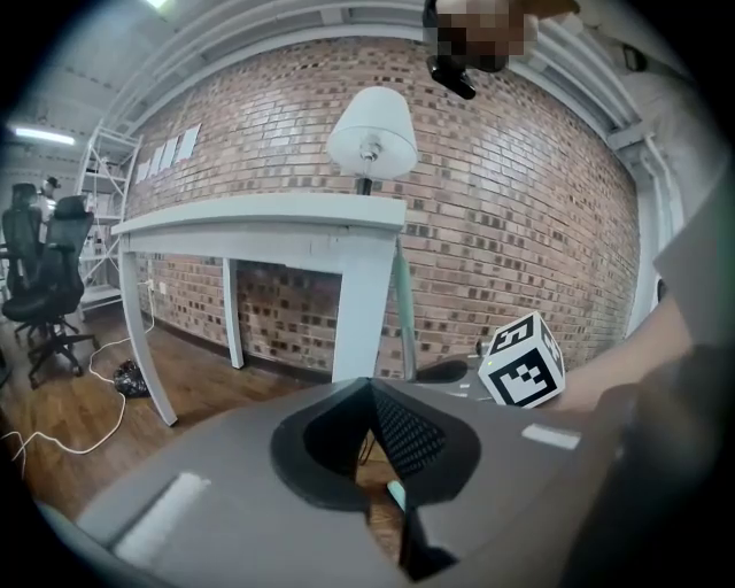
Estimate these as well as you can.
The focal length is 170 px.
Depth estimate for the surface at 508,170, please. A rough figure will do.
64cm
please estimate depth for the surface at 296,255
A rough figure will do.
18cm
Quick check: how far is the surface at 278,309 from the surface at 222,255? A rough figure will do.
70cm
